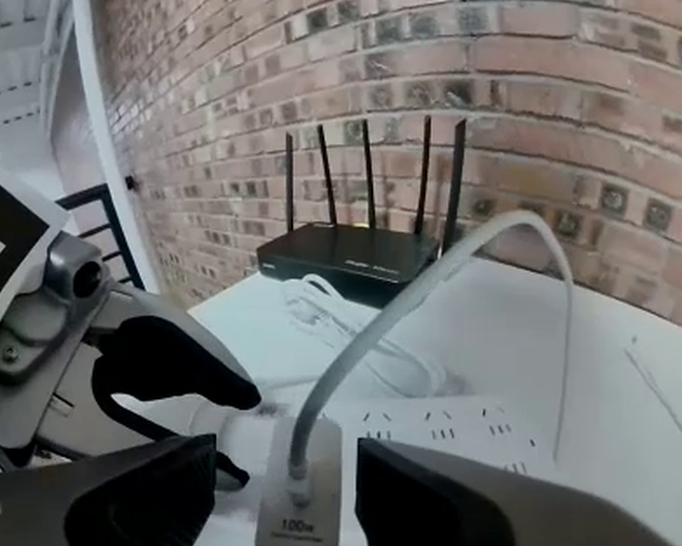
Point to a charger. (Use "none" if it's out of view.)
(299, 489)

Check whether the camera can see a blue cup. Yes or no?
no

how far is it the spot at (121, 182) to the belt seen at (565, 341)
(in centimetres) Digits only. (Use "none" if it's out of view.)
none

